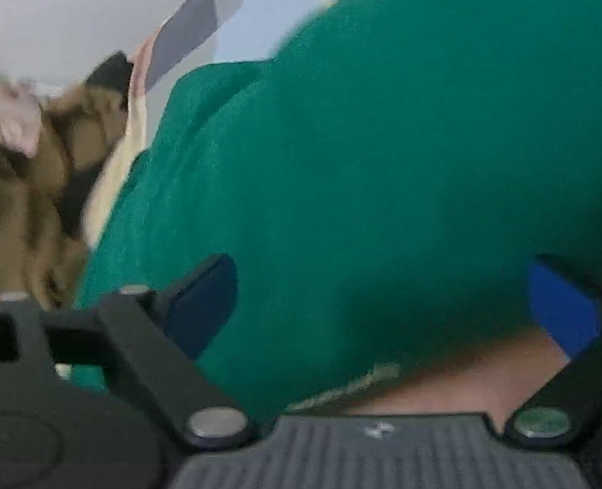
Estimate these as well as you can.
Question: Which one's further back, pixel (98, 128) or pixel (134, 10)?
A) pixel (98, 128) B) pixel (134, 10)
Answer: B

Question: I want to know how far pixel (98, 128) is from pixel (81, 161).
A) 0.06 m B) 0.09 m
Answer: A

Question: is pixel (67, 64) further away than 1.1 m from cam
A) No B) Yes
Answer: B

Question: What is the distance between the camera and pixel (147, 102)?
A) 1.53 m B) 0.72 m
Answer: B

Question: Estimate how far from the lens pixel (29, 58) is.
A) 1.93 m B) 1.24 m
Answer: A

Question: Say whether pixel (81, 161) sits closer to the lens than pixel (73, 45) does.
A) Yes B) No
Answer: A

